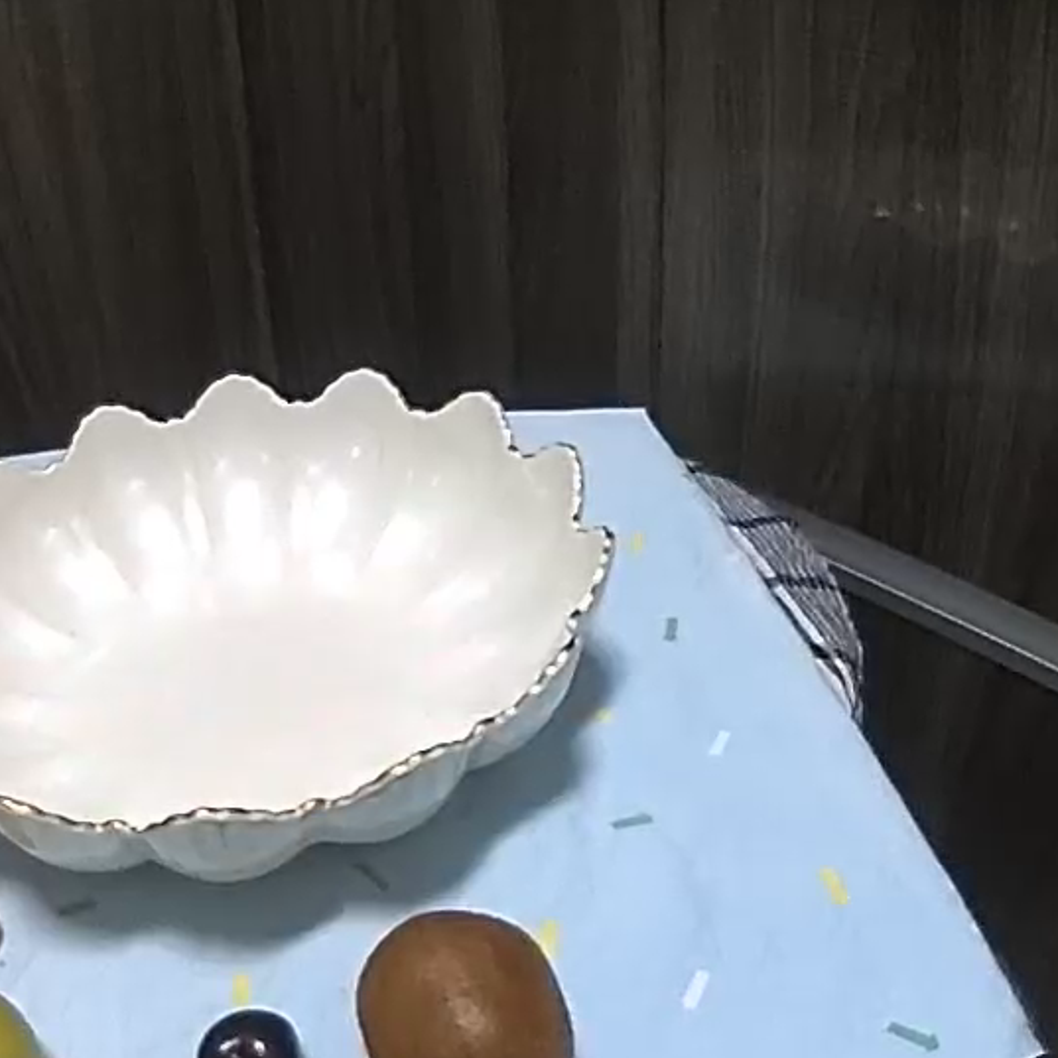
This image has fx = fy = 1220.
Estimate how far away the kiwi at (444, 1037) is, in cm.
32.0
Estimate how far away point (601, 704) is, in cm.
45.8
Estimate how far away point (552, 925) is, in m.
0.378
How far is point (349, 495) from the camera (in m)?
0.530
